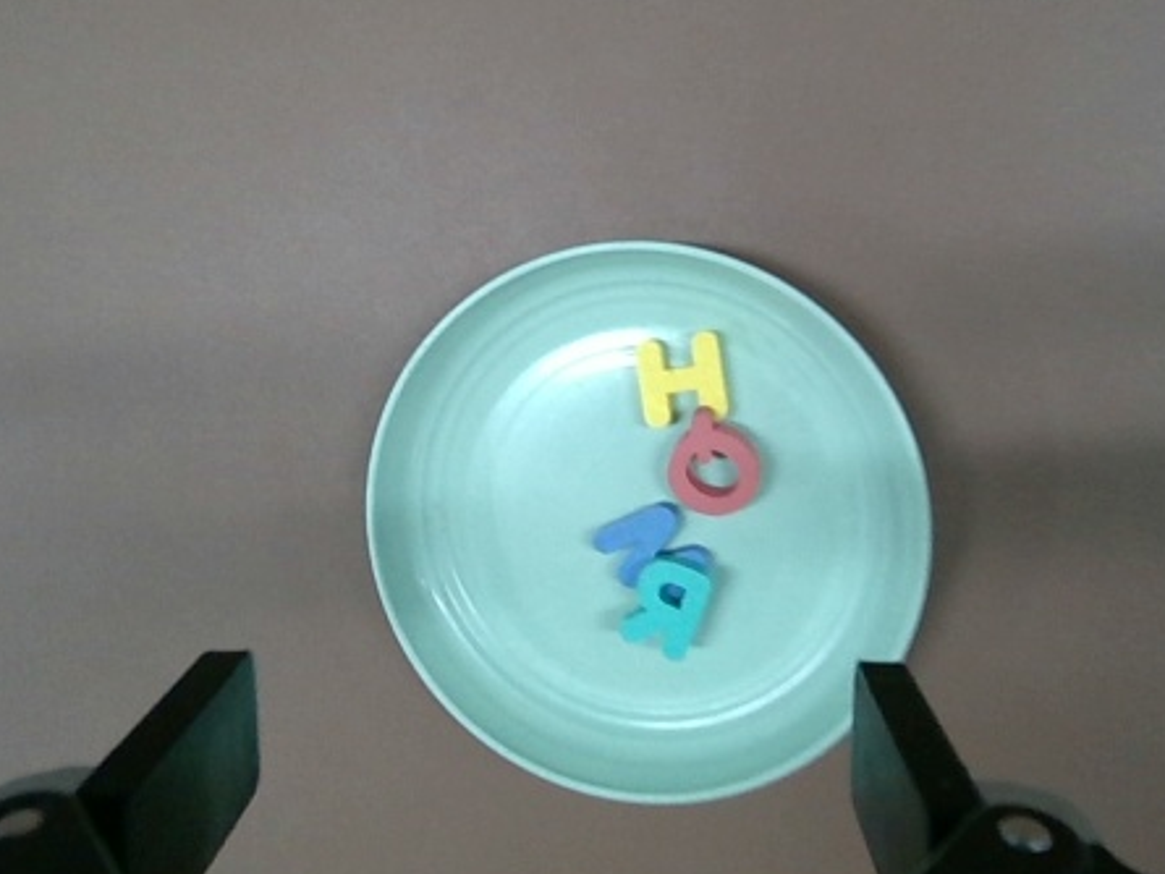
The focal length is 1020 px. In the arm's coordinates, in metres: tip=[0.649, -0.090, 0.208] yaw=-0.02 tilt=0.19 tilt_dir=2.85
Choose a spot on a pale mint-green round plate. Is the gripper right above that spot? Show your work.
Pale mint-green round plate: pixel (464, 579)
Spot straight below the gripper: (698, 479)
Error right in the image ≈ -0.089 m
Error up in the image ≈ -0.041 m
Image right, in the arm's axes = (cos(yaw), sin(yaw)) = (cos(-0.02), sin(-0.02)) = (1.000, -0.020)
Image up, in the arm's axes = (-sin(yaw), cos(yaw)) = (0.020, 1.000)
Move = error right * image right + error up * image up = -0.089 * (1.000, -0.020) + (-0.041) * (0.020, 1.000) = (-0.090, -0.039) m
New position = tip + move = (0.649, -0.090) + (-0.090, -0.039) = (0.559, -0.129) m
Distance to move = sqrt((-0.090)^2 + (-0.039)^2) = 0.098 m
Lined up (within 0.02 m)? 0.098 >= 0.02, so no
